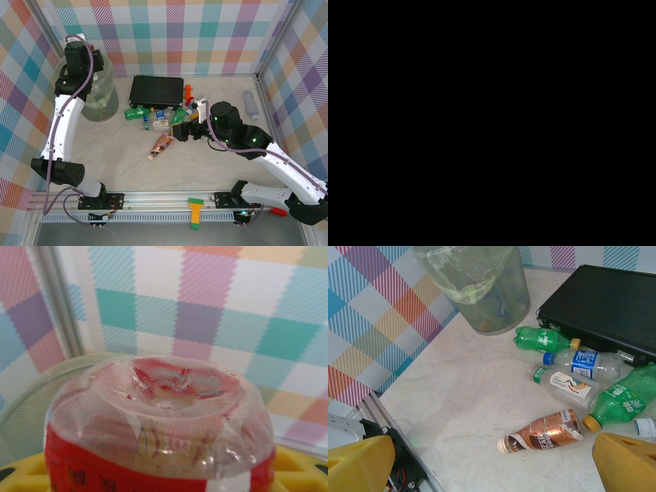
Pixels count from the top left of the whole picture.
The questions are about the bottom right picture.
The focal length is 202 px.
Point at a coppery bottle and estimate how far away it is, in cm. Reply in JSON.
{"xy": [543, 433], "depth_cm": 36.0}
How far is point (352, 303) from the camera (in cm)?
57.9
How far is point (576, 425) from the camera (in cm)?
34.2
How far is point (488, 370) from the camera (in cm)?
56.1
